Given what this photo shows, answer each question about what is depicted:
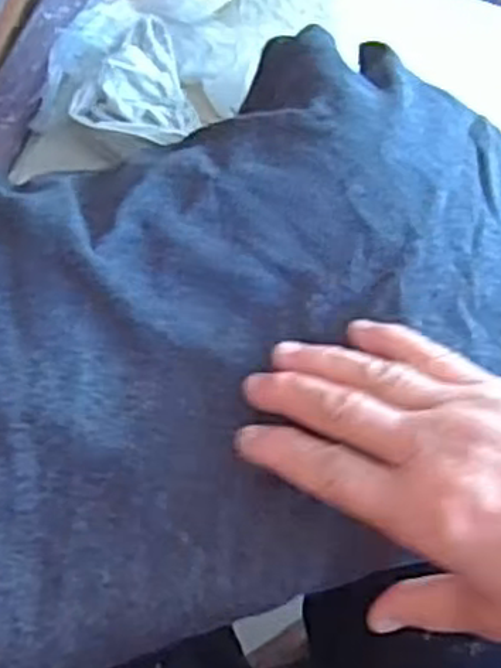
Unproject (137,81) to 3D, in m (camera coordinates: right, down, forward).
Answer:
(-0.107, -0.241, 0.882)

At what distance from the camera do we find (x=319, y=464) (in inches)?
13.45

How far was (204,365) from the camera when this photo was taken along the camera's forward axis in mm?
397

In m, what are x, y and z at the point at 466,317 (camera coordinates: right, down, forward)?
(0.090, -0.007, 0.389)

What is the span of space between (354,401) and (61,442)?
0.407 ft

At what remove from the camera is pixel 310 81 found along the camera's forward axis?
1.444ft

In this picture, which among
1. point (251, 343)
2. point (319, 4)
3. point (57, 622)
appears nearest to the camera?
point (57, 622)

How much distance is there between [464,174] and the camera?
16.34 inches

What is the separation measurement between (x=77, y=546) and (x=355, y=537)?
110mm

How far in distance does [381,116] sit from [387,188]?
3.9 centimetres

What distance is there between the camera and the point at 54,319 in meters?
0.41

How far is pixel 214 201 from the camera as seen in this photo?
0.41 metres

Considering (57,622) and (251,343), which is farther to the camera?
(251,343)

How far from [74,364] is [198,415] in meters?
0.06

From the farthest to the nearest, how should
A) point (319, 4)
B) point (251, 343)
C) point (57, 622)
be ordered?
1. point (319, 4)
2. point (251, 343)
3. point (57, 622)

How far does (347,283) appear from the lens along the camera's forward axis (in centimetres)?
39.2

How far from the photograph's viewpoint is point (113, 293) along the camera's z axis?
394mm

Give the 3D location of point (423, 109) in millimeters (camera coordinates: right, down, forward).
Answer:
(82, -107, 439)

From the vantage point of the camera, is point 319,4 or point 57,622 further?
point 319,4

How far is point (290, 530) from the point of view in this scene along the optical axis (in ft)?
1.22

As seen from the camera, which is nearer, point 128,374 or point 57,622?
point 57,622

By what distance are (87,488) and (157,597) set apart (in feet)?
0.18

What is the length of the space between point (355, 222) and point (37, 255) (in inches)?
5.48
